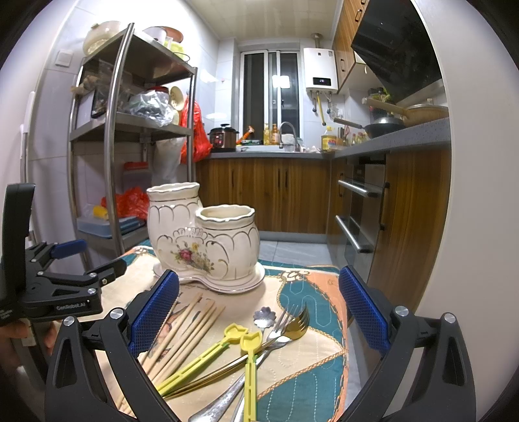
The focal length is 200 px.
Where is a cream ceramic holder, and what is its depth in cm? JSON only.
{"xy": [204, 243], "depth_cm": 24.0}
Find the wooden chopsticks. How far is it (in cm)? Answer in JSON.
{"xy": [188, 334], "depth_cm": 18.7}
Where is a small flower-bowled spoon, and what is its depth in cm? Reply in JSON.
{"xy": [264, 316], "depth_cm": 21.9}
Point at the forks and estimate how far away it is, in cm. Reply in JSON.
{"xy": [289, 325], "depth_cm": 18.9}
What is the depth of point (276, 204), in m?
1.696
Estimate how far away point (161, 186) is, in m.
0.295
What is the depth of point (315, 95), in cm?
186.2
